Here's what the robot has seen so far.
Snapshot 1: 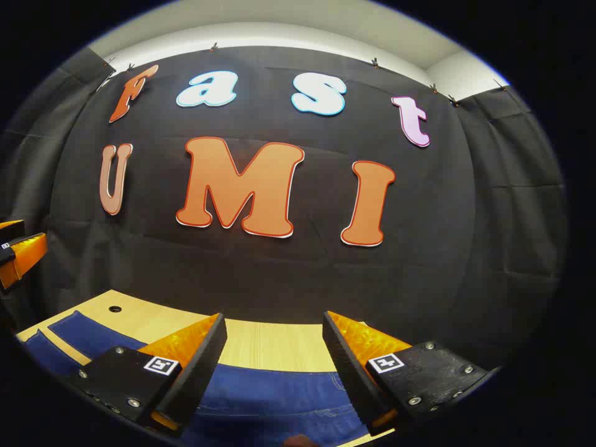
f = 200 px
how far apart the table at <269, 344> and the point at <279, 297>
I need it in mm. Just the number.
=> 191
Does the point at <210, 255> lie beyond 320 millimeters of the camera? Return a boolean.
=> true
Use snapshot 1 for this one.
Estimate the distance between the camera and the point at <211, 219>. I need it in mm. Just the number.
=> 552
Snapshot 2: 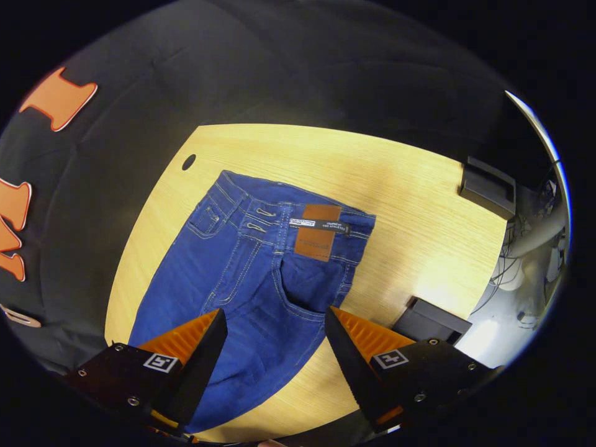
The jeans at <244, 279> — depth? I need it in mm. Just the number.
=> 236
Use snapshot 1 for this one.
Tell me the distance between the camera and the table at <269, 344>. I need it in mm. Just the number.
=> 507
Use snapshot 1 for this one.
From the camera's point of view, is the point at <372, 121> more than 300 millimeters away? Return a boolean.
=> true
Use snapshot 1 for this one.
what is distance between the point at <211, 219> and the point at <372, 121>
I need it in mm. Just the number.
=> 697
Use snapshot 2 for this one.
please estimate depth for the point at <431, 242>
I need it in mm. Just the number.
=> 189
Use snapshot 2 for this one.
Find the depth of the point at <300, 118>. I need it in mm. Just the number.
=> 654
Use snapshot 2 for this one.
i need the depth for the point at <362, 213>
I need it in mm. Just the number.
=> 192
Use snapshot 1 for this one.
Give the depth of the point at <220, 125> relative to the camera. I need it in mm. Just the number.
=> 552
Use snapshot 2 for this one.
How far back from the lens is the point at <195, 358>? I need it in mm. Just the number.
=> 68
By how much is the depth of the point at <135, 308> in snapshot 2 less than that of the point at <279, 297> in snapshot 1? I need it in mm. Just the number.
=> 287
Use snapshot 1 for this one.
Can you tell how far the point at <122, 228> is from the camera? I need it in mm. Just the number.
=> 511
